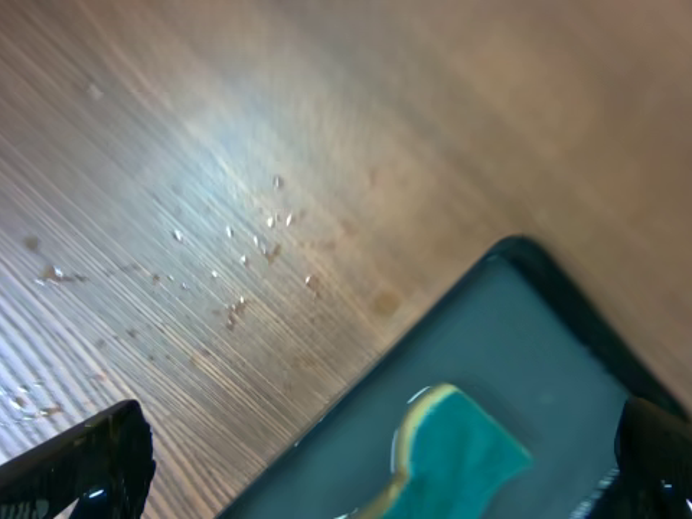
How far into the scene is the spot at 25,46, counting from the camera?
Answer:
30.4 centimetres or so.
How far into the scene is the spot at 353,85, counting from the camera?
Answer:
32.3 centimetres or so.
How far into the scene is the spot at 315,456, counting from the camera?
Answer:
28.8 centimetres or so.
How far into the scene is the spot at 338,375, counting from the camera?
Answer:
29.6 centimetres or so.
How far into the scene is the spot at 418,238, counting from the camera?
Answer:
31.3 centimetres or so.
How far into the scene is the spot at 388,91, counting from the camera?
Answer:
32.5 centimetres or so.
